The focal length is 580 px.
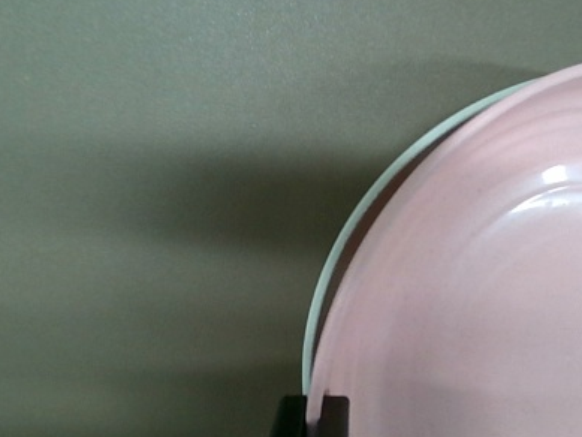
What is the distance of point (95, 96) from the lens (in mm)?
193

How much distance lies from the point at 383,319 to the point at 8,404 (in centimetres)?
14.4

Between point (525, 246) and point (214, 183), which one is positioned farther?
point (214, 183)

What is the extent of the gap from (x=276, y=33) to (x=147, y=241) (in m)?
0.082

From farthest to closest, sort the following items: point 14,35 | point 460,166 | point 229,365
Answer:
point 229,365, point 14,35, point 460,166

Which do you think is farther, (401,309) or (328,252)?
(328,252)

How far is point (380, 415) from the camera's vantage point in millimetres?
157

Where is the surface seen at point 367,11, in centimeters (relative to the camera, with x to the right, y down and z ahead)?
(2.5, -6.9, 19.0)

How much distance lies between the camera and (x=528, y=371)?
0.160 m

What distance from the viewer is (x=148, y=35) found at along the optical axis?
190 mm

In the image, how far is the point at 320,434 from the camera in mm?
138

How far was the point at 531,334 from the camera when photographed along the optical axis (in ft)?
0.515

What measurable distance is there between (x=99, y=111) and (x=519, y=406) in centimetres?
15.9

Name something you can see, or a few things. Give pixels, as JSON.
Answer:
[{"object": "beige plate", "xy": [347, 249]}]

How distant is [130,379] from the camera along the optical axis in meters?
0.213

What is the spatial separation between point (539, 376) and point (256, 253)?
0.100 m

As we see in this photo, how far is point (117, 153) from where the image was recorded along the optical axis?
0.647ft

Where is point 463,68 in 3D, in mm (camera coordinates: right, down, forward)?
(59, -52, 194)
